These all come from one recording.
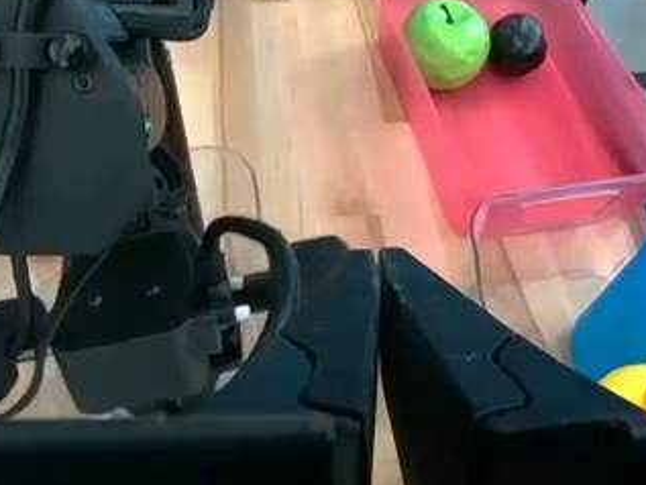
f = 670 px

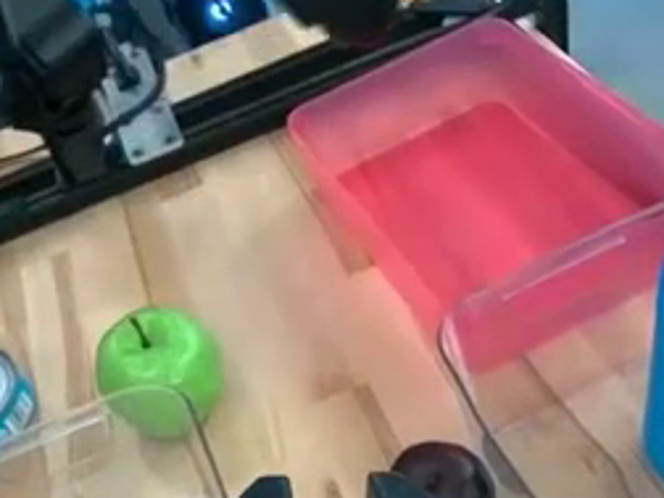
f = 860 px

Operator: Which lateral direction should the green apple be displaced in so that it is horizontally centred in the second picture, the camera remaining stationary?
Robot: right
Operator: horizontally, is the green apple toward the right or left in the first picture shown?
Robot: right
